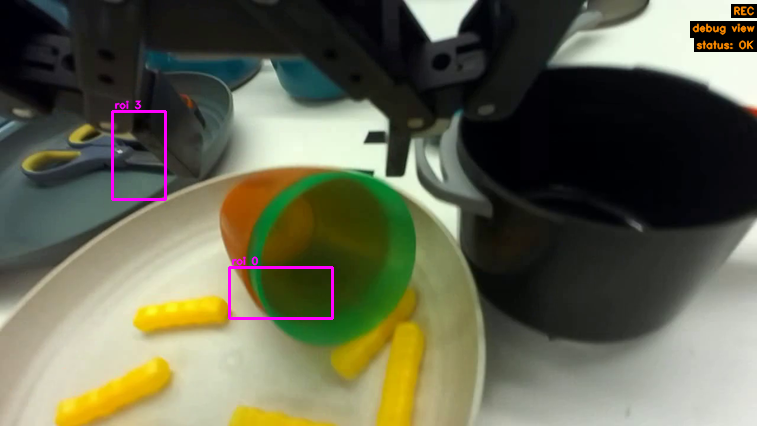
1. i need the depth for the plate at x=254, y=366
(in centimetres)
21.9cm
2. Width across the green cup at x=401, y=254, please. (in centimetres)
7.4cm
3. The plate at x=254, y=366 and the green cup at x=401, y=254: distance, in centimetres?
9.7cm
